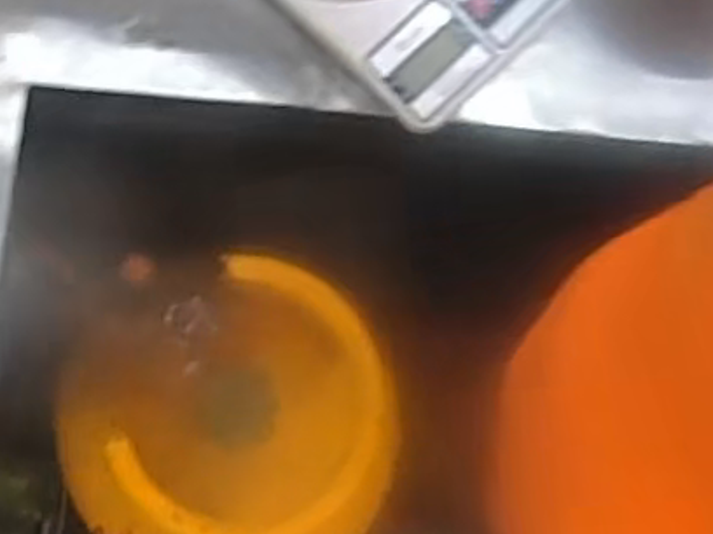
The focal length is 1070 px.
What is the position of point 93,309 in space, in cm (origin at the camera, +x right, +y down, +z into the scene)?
(-20.7, 3.3, 83.0)

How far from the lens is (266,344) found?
2.929ft

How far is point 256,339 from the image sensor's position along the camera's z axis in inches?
35.06

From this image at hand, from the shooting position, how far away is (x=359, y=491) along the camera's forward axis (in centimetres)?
76.2

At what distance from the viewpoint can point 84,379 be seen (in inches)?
34.43

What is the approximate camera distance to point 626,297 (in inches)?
19.51

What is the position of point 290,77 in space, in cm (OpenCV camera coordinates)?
(-4.2, -12.2, 67.8)

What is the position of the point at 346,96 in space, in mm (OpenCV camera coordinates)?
(-7, -110, 683)

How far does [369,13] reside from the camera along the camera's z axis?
2.219ft

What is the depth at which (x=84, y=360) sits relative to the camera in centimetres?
86.2

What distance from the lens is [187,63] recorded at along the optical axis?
26.59 inches

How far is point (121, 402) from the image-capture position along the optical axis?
35.08 inches
